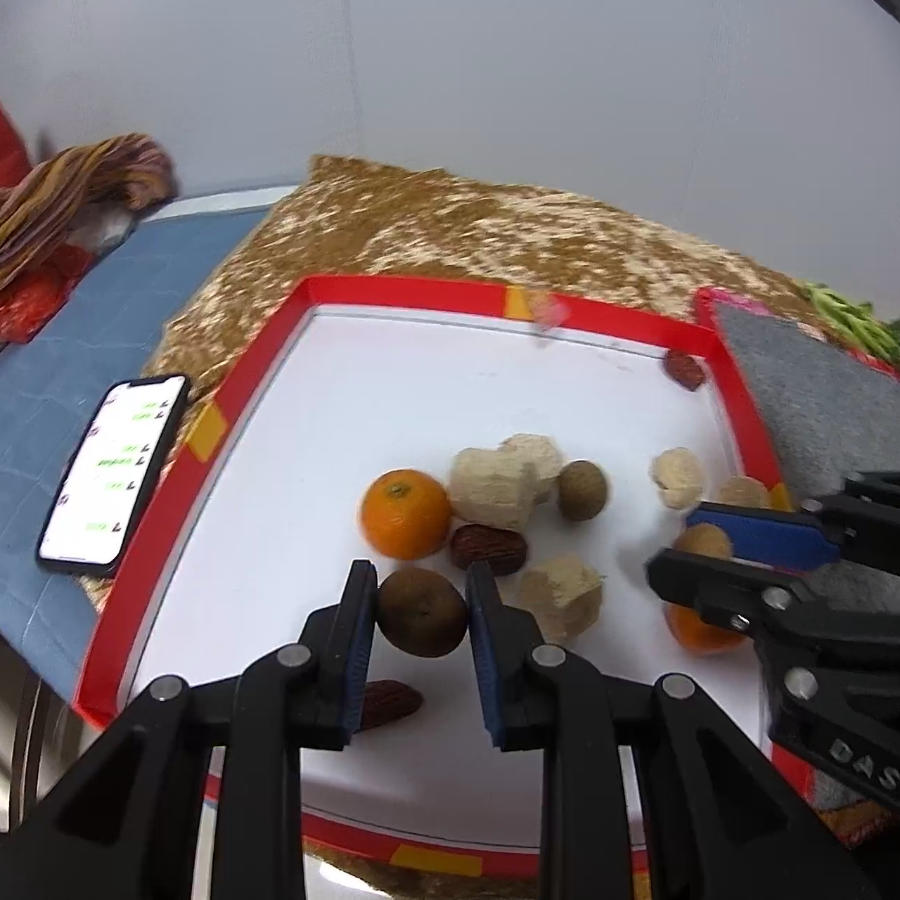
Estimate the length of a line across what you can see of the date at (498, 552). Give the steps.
True size ≈ 2.5 cm
Endpoints: (449, 543), (527, 558)
Size in pixels = √((527 - 449)² + (558 - 543)²) = 79 px
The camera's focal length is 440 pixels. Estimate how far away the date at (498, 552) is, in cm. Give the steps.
Distance = focal length · true size / size in pixels = 440 · 2.5 / 79 = 13.9 cm
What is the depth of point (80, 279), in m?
0.327
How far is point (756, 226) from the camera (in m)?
0.265
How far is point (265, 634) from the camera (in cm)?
13.3
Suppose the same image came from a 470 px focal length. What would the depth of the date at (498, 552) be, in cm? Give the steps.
Distance = focal length · true size / size in pixels = 470 · 2.5 / 79 = 14.9 cm
